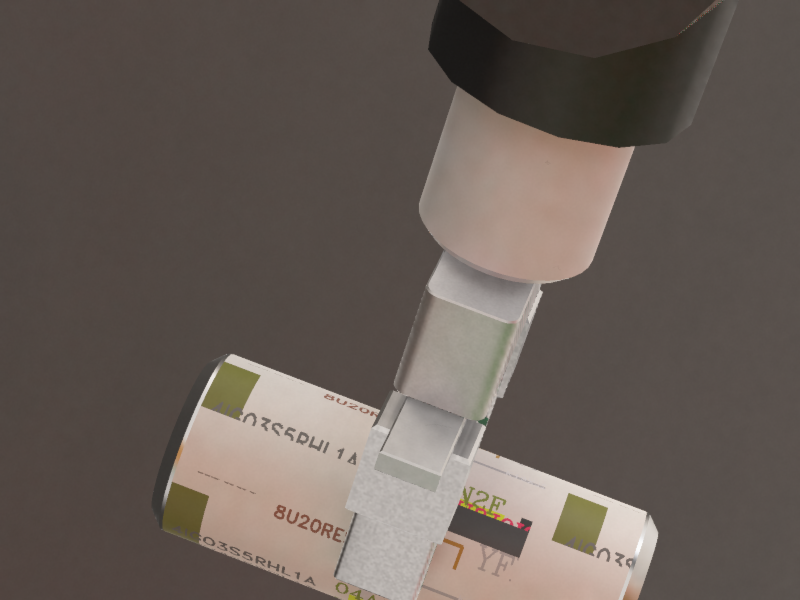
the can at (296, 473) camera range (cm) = 67.2
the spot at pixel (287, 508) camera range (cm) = 67.2
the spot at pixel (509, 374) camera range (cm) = 69.9
